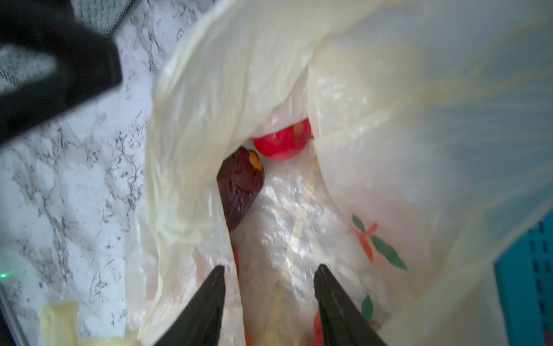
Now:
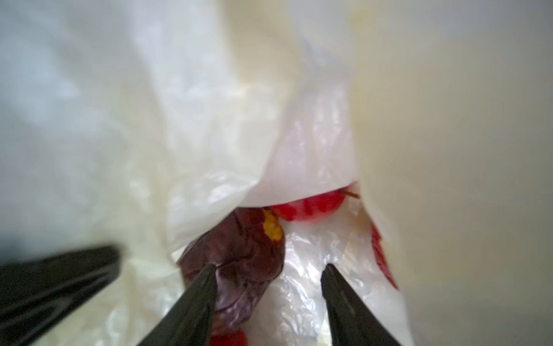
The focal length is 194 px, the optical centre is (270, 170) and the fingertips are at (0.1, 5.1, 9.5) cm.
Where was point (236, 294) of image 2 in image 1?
[232, 196]
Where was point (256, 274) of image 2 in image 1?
[244, 184]
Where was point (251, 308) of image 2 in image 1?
[240, 210]
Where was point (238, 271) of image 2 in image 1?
[233, 180]
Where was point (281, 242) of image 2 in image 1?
[261, 171]
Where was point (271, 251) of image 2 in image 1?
[254, 173]
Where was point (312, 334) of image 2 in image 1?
[284, 245]
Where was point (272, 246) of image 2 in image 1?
[255, 170]
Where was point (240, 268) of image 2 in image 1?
[234, 178]
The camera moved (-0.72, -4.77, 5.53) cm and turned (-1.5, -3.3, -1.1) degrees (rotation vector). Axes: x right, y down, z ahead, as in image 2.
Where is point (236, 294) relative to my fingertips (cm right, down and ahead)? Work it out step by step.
In image 1: (232, 196)
Lens distortion: small
Without the rotation = (232, 196) rotated by (1.5, 3.3, 1.1) degrees = (243, 190)
Disparity in y = 190 - 294 = -104 px
Pixels from centre = 190 - 170 = 20 px
Depth = (focal length * move down - pixels from centre * move ahead) / disparity = (194 * (-4.77) - 20 * 5.53) / (-104) = (-925.38 - 110.6) / (-104) = -1035.98 / (-104) = 10.0 cm
Right of the camera: about -1.8 cm
Down from the camera: about 6.0 cm
From the fingertips = (right, down, depth) - fingertips = (-1.8, 6.0, 10.0) - (0.1, 5.1, 9.5) = (-1.9, 0.9, 0.5) cm
Would closing now pinch that exact spot? maybe
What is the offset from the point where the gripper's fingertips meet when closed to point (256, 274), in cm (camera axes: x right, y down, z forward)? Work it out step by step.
In image 1: (244, 184)
Lens distortion: small
Without the rotation = (244, 184) rotated by (1.5, 3.3, 1.1) degrees = (255, 178)
Disparity in y = 178 - 274 = -96 px
Pixels from centre = 178 - 170 = 8 px
Depth = (focal length * move down - pixels from centre * move ahead) / disparity = (194 * (-4.77) - 8 * 5.53) / (-96) = (-925.38 - 44.24) / (-96) = -969.62 / (-96) = 10.1 cm
Right of the camera: about -0.8 cm
Down from the camera: about 5.1 cm
From the fingertips = (right, down, depth) - fingertips = (-0.8, 5.1, 10.1) - (0.1, 5.1, 9.5) = (-0.9, 0.0, 0.6) cm
Would closing now pinch that exact spot? maybe
